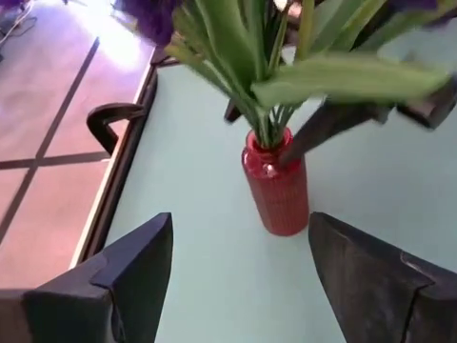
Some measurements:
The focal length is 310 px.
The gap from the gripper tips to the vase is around 15 centimeters.
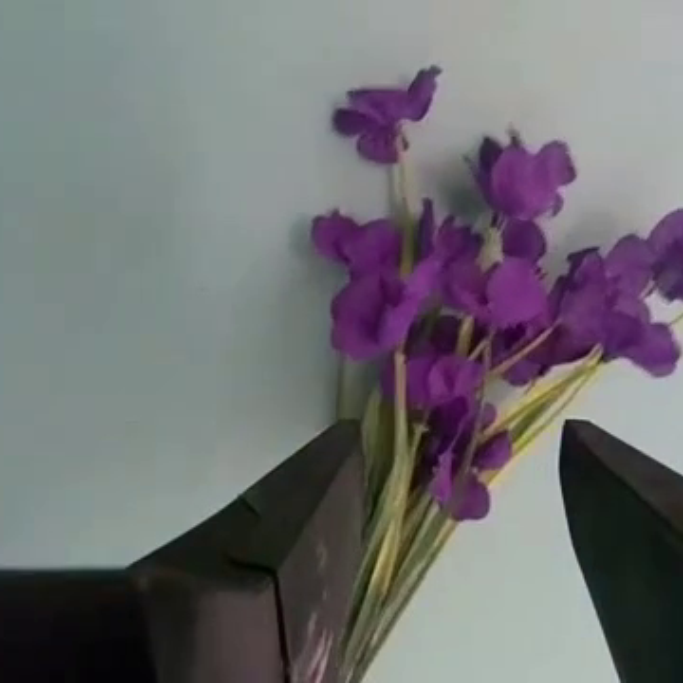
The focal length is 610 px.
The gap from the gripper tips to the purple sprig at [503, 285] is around 6 centimeters.
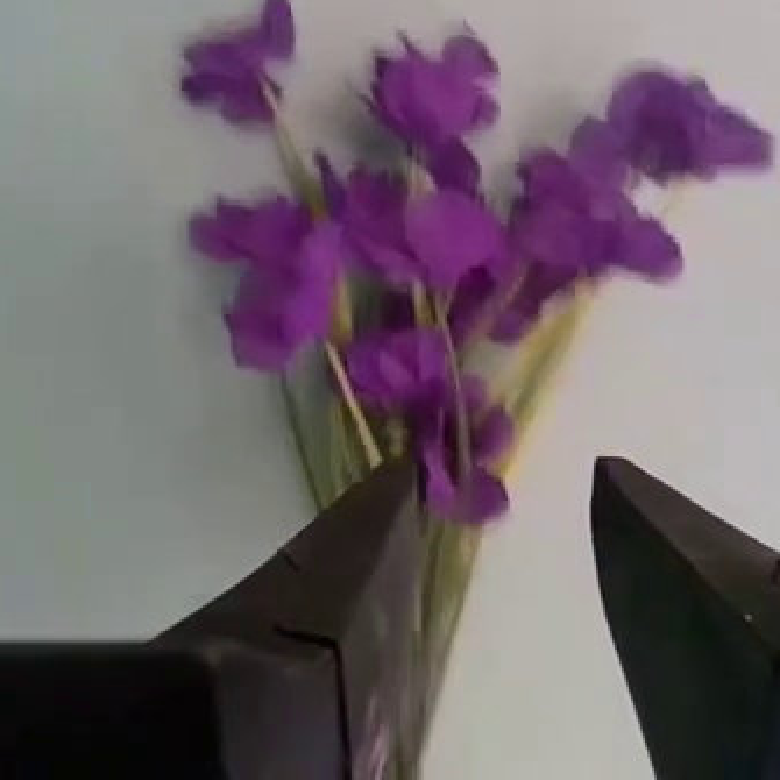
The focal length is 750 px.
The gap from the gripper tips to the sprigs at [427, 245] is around 6 centimeters.
